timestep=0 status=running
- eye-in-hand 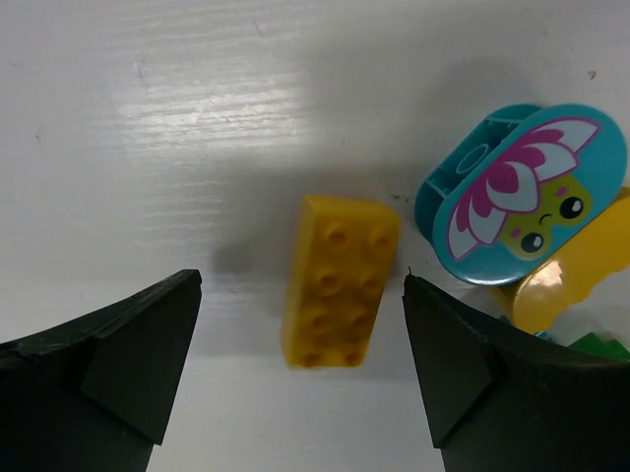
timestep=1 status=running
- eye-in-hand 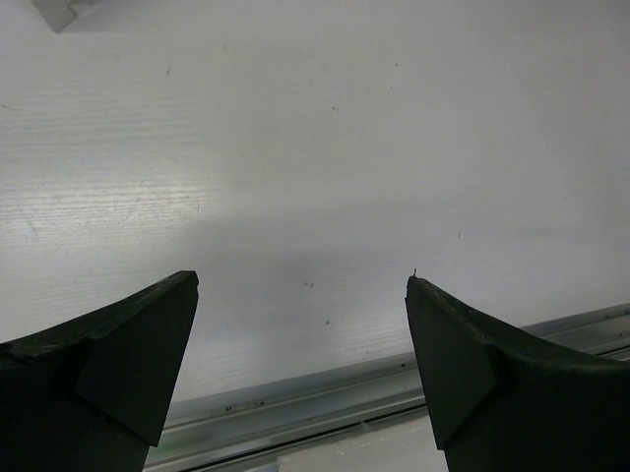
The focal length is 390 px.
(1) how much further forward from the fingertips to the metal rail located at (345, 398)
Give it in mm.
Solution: 34 mm
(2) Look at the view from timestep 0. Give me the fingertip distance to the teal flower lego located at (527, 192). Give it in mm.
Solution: 84 mm
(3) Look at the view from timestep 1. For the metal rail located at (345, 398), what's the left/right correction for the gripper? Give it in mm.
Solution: Right 34 mm
